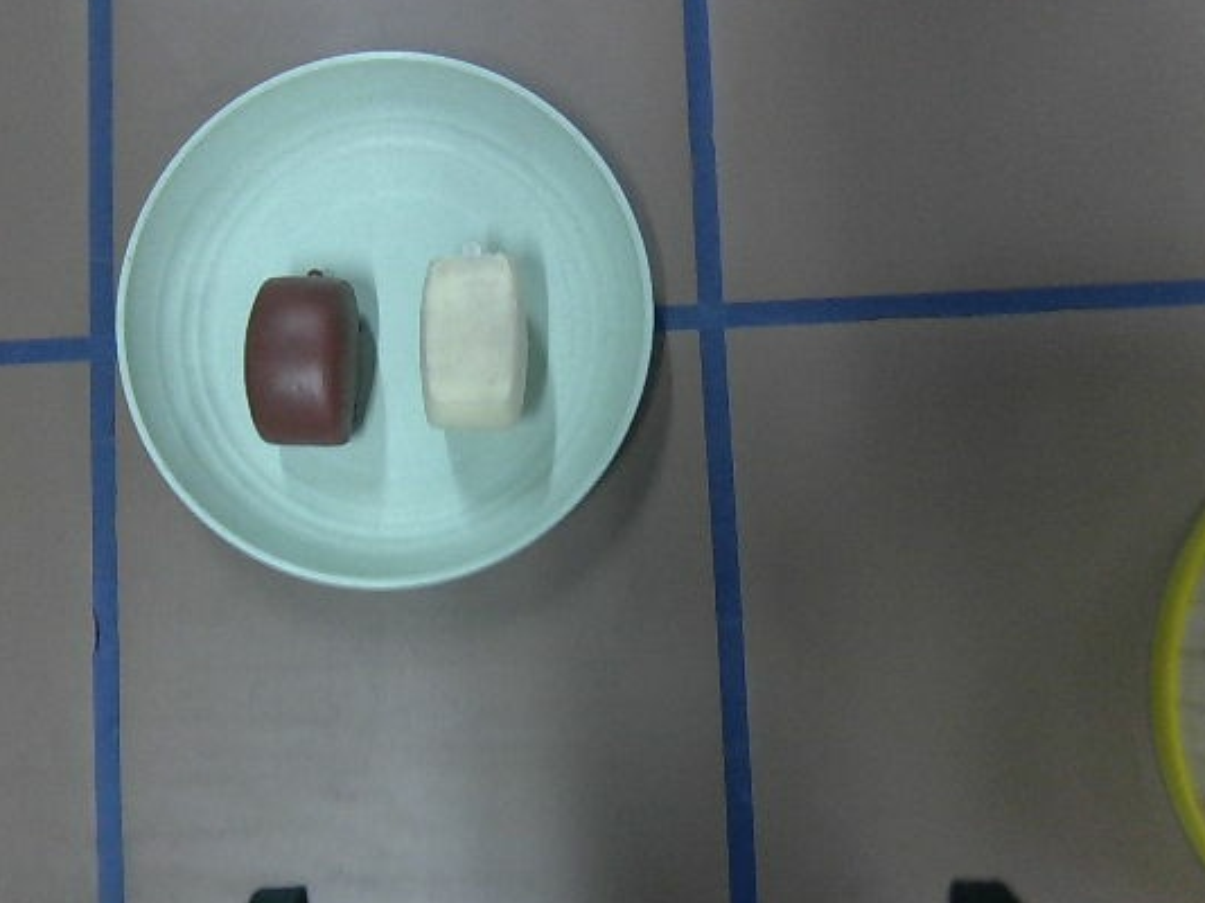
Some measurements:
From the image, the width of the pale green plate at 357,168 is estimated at 20.0 centimetres.
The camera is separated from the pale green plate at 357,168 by 41.3 centimetres.
